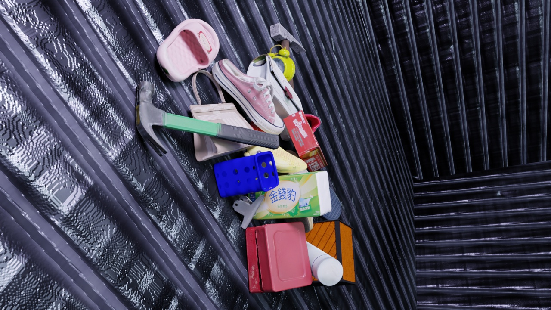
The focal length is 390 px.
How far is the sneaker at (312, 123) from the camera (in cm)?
129.1
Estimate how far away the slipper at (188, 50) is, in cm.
83.9
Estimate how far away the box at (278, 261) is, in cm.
94.3
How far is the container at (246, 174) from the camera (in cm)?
88.5
